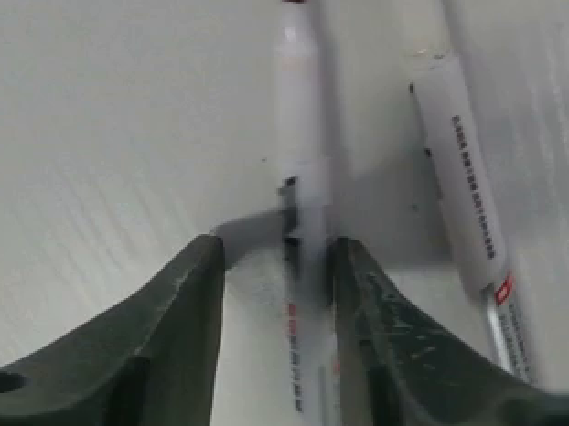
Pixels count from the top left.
The depth at point [90, 302] is 16.1 centimeters.
Relative to the camera, the red pen at [306, 141] sits at a depth of 13.7 centimeters.
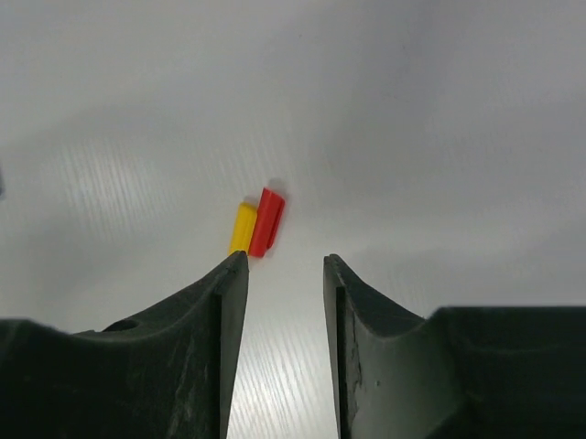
The depth at the yellow cap at [243, 227] is 21.5 centimeters.
Relative to the camera, point [195, 395] sits at a depth of 7.5 centimeters.
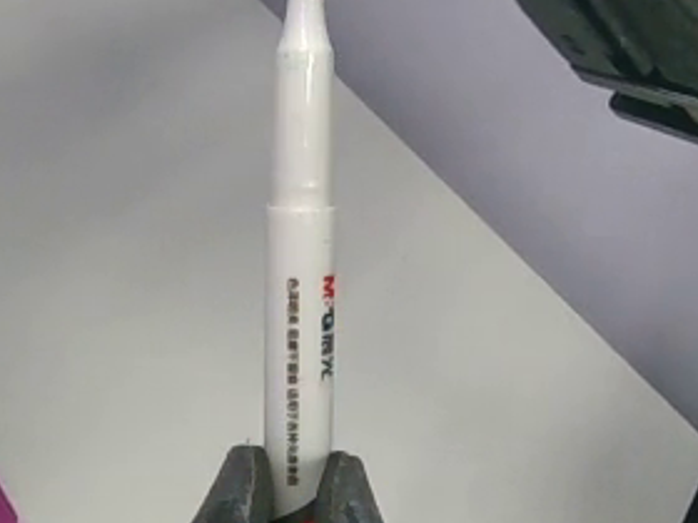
The depth at the white pen at [300, 232] is 13.2 centimeters.
Relative to the camera, point [143, 399] sits at a depth of 44.1 centimeters.
